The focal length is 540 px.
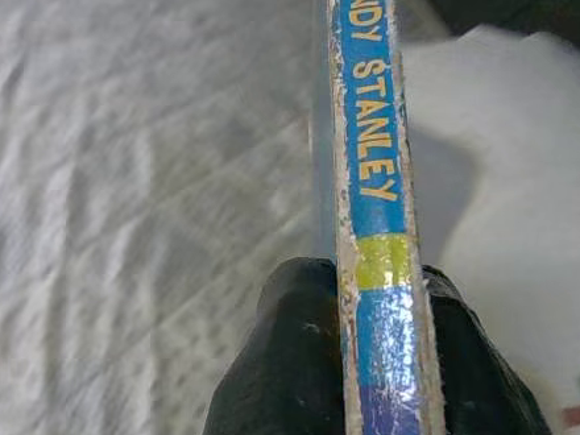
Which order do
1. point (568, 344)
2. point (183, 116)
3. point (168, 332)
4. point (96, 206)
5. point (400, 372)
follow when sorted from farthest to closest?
point (183, 116) > point (96, 206) > point (168, 332) > point (568, 344) > point (400, 372)

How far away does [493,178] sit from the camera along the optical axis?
0.41 metres

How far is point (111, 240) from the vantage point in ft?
1.60

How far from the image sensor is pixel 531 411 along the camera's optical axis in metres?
0.06

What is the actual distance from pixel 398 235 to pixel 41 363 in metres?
0.40

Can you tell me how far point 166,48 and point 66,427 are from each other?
1.733 ft

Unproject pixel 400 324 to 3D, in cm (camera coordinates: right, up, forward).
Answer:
(1.3, -1.2, 6.0)

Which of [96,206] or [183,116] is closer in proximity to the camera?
[96,206]

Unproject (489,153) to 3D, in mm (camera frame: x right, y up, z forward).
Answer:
(163, 52, 432)

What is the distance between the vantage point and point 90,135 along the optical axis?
1.921 ft

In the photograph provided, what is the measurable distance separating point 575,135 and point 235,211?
0.32 metres

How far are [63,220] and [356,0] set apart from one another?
46.3 centimetres

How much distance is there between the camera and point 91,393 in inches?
15.12

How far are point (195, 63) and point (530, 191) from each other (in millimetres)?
484

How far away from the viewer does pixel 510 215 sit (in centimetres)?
39.1

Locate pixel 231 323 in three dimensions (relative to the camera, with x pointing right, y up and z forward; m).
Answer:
(-0.049, -0.089, 0.449)

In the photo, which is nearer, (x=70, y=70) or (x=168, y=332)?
(x=168, y=332)

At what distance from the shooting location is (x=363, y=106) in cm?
7.4

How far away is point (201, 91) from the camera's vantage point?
2.247 feet

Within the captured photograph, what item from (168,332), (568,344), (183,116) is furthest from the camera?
(183,116)

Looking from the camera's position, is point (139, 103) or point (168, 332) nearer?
point (168, 332)

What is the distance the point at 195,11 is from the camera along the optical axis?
0.83m
